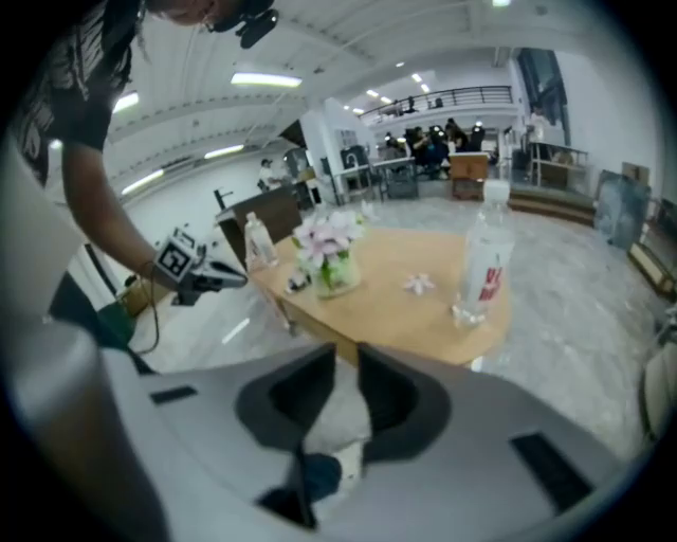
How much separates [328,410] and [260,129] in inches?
242.78

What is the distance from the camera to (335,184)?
388.6cm

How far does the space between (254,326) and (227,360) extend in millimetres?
288

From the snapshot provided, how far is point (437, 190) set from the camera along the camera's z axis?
259.7 centimetres

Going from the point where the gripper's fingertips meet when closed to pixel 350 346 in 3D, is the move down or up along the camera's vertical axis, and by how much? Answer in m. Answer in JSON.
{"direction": "down", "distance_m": 0.102}

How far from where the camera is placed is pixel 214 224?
14.878 feet

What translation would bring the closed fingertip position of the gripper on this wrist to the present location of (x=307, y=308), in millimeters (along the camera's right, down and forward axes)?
(-79, 46, 266)

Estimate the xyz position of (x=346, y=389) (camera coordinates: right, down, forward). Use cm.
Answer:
(1.5, 53.1, 59.8)

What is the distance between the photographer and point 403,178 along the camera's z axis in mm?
2996

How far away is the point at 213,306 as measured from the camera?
1.36 metres

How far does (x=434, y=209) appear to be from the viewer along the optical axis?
6.888ft

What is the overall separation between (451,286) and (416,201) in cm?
283.9

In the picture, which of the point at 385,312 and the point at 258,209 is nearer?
the point at 385,312

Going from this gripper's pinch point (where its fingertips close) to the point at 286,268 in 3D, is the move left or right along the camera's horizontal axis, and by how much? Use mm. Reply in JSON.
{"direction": "left", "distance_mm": 208}

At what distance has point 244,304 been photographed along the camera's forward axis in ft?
4.13

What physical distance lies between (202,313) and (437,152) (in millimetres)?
4416

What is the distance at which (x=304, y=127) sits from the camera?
11.387 feet

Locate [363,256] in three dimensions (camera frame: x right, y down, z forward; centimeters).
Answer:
(6.6, -3.5, 51.2)

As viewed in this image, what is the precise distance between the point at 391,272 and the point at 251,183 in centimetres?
687.1

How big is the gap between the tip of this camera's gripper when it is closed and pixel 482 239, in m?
0.21

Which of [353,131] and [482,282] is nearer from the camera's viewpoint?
[482,282]

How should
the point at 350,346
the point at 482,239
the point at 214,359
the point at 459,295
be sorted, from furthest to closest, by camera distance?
the point at 214,359
the point at 350,346
the point at 459,295
the point at 482,239

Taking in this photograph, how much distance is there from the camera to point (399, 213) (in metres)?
2.25

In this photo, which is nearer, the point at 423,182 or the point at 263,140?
the point at 423,182

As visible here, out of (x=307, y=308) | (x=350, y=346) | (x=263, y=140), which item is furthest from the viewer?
(x=263, y=140)

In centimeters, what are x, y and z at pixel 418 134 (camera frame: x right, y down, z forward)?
(154.9, -272.4, 253.2)

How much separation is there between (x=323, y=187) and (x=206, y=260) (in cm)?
390.0
